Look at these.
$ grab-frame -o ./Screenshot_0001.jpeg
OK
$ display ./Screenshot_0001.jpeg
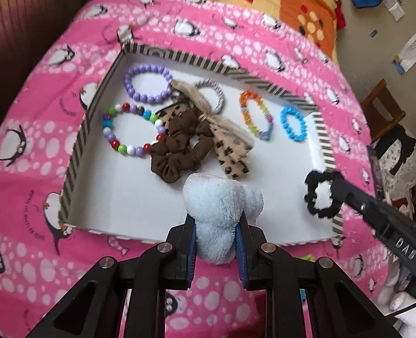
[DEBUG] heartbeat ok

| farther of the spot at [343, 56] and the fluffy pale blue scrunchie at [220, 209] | The spot at [343, 56]. |
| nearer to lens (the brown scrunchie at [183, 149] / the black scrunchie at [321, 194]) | The brown scrunchie. |
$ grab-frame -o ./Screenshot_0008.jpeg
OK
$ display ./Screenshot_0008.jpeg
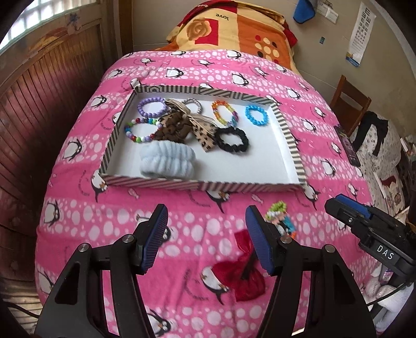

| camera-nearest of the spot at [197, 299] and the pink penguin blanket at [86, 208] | The spot at [197, 299]. |
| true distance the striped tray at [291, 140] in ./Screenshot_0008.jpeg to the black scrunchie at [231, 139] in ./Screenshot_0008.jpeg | 12.1 cm. |
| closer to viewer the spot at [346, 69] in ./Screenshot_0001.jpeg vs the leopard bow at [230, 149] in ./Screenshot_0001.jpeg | The leopard bow at [230, 149] in ./Screenshot_0001.jpeg. |
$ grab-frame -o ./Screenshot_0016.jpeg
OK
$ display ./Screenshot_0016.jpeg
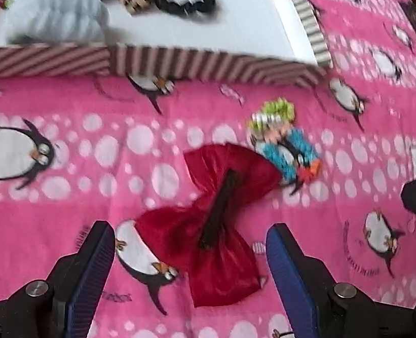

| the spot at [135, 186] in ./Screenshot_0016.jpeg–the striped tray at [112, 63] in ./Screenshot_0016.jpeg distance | 9.1 cm. |
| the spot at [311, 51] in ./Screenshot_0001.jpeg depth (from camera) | 39.5 cm. |
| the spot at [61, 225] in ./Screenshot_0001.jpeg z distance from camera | 13.9 cm. |
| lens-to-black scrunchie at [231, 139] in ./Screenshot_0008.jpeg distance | 30.0 cm. |
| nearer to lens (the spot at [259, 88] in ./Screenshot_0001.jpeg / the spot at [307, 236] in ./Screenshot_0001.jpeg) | The spot at [307, 236] in ./Screenshot_0001.jpeg. |
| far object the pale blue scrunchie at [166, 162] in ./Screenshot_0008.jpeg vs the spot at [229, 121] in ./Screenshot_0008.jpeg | The spot at [229, 121] in ./Screenshot_0008.jpeg. |
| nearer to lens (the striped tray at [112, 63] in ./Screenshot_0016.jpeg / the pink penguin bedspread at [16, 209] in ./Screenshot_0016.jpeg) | The pink penguin bedspread. |
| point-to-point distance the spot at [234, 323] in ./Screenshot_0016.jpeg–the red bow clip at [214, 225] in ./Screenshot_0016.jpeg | 6.5 cm. |
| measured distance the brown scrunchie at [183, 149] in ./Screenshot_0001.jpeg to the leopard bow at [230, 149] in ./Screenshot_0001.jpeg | 4.7 cm. |
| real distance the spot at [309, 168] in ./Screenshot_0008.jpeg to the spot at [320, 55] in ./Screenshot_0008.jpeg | 87.2 cm. |
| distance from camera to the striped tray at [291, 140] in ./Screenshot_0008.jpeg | 28.2 cm. |
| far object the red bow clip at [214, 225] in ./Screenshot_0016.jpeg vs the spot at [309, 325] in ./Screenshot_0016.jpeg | The red bow clip at [214, 225] in ./Screenshot_0016.jpeg. |
